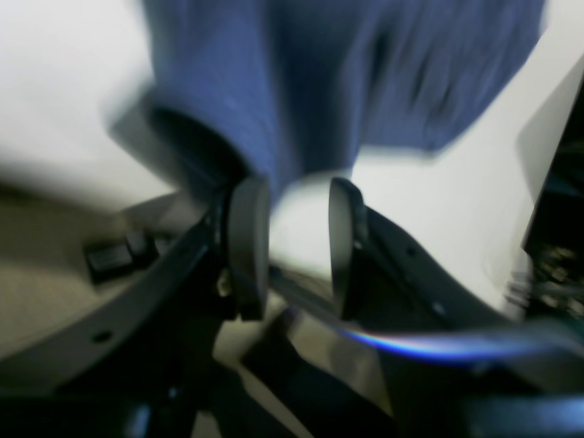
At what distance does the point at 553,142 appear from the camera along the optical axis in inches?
17.54

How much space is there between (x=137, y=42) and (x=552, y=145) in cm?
53.2

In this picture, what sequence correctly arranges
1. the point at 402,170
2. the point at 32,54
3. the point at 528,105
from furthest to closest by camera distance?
the point at 528,105, the point at 402,170, the point at 32,54

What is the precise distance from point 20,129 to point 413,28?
7.41 inches

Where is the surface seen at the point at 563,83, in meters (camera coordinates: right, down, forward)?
(0.359, -0.180, 0.413)

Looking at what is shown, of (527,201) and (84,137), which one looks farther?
(527,201)

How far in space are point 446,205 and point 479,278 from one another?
5.60 inches

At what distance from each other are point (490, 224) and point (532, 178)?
140 mm

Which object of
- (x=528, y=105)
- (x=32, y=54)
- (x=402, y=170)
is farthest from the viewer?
(x=528, y=105)

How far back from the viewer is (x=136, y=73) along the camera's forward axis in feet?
0.41

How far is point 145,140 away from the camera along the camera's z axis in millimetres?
130

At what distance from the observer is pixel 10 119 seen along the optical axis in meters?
0.11

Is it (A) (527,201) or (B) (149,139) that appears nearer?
(B) (149,139)

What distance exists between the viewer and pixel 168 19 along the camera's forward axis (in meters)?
0.12

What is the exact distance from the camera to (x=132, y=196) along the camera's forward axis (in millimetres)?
136

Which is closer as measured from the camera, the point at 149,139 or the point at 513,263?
the point at 149,139

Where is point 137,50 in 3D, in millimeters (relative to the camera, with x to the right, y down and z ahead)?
(-55, -60, 123)

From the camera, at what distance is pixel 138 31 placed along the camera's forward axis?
0.402 feet

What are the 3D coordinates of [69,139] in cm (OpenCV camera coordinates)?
(-7.6, -2.8, 12.0)

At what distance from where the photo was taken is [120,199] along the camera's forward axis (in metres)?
0.13

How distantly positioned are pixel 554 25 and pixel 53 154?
45.5 centimetres

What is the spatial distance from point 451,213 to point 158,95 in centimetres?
24.1

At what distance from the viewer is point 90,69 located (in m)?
0.12
